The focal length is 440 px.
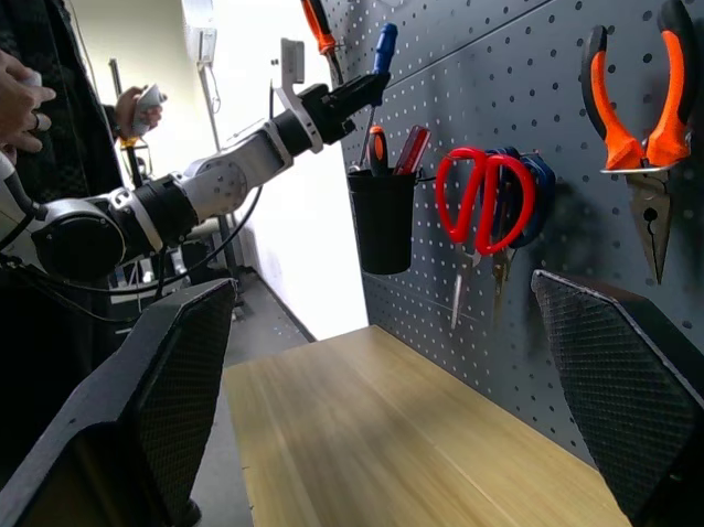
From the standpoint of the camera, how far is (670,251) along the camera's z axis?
27.1 cm

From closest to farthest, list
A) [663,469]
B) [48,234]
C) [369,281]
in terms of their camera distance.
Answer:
[663,469] → [48,234] → [369,281]

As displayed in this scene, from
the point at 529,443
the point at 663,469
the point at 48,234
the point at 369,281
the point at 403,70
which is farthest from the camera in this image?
the point at 369,281

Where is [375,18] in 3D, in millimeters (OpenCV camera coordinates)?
(31, -316, 554)

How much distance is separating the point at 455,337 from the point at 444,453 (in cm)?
15.3

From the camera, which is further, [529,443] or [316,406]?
[316,406]

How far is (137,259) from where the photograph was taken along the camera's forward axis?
1.312 ft

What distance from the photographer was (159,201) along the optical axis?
393mm

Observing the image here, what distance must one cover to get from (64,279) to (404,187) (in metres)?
0.339

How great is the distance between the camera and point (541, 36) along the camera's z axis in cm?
33.0

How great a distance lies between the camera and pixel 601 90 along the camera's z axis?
256 millimetres

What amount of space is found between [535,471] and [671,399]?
1.306 feet

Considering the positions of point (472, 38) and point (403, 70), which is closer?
point (472, 38)

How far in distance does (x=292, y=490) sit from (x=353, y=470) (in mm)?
65

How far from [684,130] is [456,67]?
23.1 cm

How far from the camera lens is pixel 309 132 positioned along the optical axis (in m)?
0.426

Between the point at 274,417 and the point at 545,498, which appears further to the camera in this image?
the point at 274,417

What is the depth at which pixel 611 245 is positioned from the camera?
1.014ft

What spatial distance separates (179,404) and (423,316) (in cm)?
58.0

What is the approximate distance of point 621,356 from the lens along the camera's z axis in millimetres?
72

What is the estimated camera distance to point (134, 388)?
60 millimetres

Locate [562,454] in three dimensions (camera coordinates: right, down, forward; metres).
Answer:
(0.199, 0.181, 0.410)

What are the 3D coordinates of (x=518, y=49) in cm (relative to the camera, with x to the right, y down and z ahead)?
(13.6, -17.5, 35.3)
